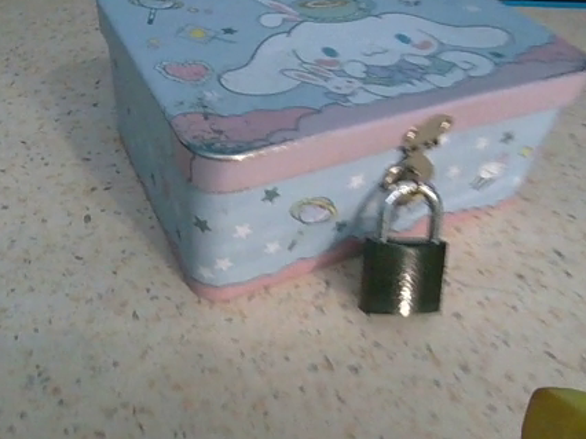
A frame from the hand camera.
* **distance from the tin box at (330, 72) to the padlock at (402, 267) (cm):** 8
* **estimated depth of the padlock at (402, 267) (cm):** 20
* **camera depth of point (15, 352) (cm):** 18
* **range to point (84, 98) (cm):** 30
